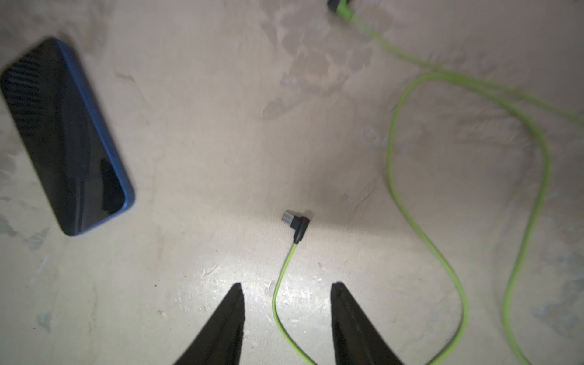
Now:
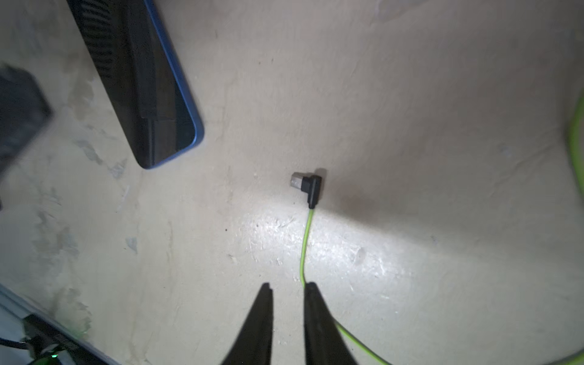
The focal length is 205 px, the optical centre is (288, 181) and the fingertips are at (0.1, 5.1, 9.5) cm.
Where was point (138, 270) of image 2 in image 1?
[50, 351]
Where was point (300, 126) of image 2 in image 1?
[217, 188]
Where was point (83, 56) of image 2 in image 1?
[8, 132]
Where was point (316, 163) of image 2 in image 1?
[231, 216]
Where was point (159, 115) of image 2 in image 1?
[91, 173]
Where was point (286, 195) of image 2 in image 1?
[209, 245]
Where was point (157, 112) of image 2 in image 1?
[89, 170]
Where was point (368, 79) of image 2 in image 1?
[262, 155]
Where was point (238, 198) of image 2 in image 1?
[167, 253]
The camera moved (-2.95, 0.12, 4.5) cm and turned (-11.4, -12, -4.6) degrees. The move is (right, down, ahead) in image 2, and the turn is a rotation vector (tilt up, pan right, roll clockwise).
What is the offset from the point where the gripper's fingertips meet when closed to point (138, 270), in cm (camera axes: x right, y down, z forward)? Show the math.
Same point in image 1: (50, 351)
Lens distortion: small, but non-square pixels can throw off triangulation
Depth by eye ≈ 21.6 cm
Right of the camera ≈ -15.9 cm
Down from the camera ≈ 8.8 cm
From the fingertips = (right, down, depth) - fingertips = (-15.9, 8.8, 21.6) - (0.1, 5.1, 9.5) = (-16.0, 3.7, 12.1) cm
Would the fingertips close on that exact spot? no
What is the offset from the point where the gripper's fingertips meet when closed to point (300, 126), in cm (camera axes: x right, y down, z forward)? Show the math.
Same point in image 1: (217, 188)
Lens distortion: small
Without the rotation = (217, 188) rotated by (11.4, 12, 4.6) degrees = (263, 144)
Parallax in x = 263 - 300 = -37 px
Pixels from centre = 263 - 288 = -25 px
Depth = (focal length × move right - pixels from centre × move ahead) / parallax = (205 × (-2.95) - (-25) × 4.5) / (-37) = (-604.75 - (-112.5)) / (-37) = -492.25 / (-37) = 13.3 cm
Right of the camera ≈ 0.8 cm
Down from the camera ≈ -3.3 cm
From the fingertips = (right, down, depth) - fingertips = (0.8, -3.3, 13.3) - (0.1, 5.1, 9.5) = (0.7, -8.4, 3.8) cm
Would the fingertips close on that exact spot? no
